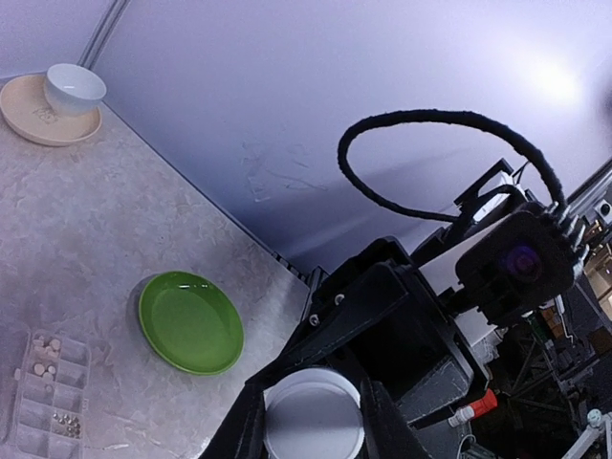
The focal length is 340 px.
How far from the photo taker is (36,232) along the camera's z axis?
323 mm

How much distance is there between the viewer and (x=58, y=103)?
1.397 ft

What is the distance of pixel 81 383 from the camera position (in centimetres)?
26.2

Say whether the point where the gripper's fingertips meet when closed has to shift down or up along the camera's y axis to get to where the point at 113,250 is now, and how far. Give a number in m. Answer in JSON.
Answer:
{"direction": "up", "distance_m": 0.024}

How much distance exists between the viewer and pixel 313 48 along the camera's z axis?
56.1 centimetres

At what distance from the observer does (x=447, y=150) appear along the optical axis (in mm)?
597

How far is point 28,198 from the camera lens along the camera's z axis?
337 mm

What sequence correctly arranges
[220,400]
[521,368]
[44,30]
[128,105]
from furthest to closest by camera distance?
1. [521,368]
2. [128,105]
3. [44,30]
4. [220,400]

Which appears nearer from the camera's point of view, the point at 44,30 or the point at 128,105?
the point at 44,30

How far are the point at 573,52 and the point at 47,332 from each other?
93.3cm

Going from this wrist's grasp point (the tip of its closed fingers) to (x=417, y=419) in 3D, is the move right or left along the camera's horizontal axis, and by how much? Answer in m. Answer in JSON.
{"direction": "right", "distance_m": 0.042}

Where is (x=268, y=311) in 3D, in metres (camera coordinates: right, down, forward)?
(-0.064, 0.134, 0.544)

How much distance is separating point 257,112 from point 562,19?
650 mm

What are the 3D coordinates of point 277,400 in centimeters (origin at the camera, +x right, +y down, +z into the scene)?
(-0.8, 4.6, 8.4)

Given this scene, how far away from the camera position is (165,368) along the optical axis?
1.141ft

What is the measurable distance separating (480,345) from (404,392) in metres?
0.83

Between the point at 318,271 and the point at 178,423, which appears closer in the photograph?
the point at 178,423

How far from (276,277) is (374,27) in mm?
495

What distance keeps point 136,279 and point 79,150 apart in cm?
25.3

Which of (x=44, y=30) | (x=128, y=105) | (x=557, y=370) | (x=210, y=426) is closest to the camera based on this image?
(x=210, y=426)

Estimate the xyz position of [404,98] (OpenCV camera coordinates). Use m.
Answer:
(0.180, -0.242, 0.571)

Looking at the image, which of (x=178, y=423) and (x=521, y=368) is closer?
(x=178, y=423)

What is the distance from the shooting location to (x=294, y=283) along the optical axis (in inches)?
25.42

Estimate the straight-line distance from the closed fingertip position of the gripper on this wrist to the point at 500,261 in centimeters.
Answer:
8.4

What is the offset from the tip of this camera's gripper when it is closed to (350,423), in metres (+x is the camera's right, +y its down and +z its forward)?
(0.011, 0.002, -0.013)

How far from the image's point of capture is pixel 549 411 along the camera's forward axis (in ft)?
7.55

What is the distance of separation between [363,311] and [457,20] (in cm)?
59.5
